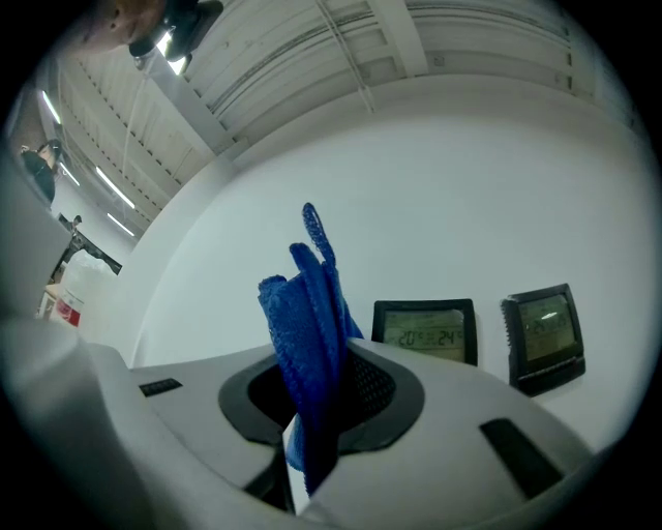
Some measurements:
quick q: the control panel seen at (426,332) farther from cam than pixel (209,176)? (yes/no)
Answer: No
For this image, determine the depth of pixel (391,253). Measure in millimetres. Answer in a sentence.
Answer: From the lens, pixel (391,253) is about 169 mm away.
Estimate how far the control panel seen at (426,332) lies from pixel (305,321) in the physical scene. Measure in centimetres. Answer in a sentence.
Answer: The control panel seen at (426,332) lies at a distance from pixel (305,321) of about 9.5 cm.
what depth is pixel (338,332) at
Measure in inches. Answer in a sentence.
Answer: Pixel (338,332) has a depth from the camera of 3.2 in.
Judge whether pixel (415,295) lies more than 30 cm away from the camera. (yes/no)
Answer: No
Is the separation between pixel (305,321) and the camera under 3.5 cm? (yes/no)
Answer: No
